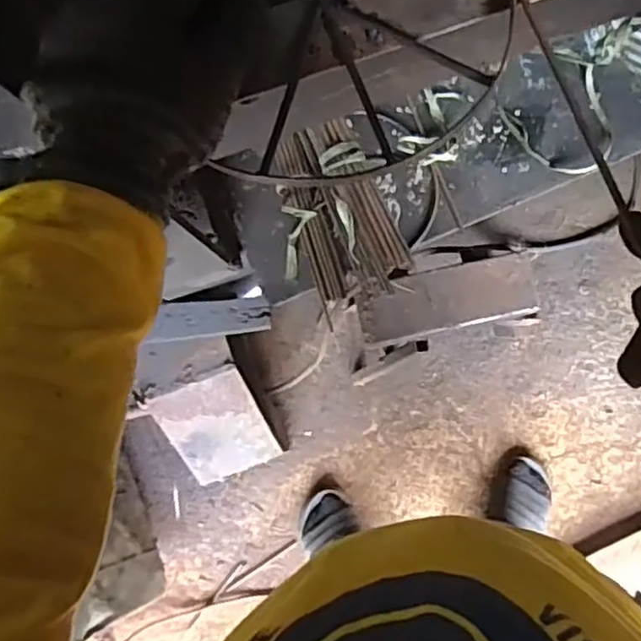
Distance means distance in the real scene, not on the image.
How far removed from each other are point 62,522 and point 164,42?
0.235 m

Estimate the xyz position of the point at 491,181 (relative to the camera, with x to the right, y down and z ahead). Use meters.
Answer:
(0.251, -0.202, 0.936)

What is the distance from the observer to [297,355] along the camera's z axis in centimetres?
137.5

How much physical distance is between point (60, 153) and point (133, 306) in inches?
3.20

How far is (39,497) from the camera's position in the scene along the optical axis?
0.279 m

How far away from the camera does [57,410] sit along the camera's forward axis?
29.1 cm

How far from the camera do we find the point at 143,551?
48.78 inches

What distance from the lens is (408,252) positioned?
942 millimetres

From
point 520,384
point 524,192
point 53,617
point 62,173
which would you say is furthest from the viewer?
point 520,384

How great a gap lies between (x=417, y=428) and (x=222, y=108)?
40.48 inches

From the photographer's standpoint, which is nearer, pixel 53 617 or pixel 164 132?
pixel 53 617

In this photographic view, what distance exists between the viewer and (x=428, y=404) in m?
1.315

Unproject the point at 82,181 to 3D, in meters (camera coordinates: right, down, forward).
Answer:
(-0.109, -0.067, 0.337)

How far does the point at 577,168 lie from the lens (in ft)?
3.016

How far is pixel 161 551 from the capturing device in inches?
52.96

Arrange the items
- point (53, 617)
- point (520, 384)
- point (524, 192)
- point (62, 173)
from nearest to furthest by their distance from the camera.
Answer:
1. point (53, 617)
2. point (62, 173)
3. point (524, 192)
4. point (520, 384)

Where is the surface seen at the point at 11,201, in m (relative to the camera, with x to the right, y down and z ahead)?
(-0.139, -0.057, 0.336)

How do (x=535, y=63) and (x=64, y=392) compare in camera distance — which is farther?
(x=535, y=63)

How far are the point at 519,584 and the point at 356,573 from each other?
0.080 metres

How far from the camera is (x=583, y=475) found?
1.243m

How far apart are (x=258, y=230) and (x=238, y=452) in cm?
44.6

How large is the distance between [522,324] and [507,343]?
0.050 meters

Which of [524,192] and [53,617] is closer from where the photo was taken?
[53,617]
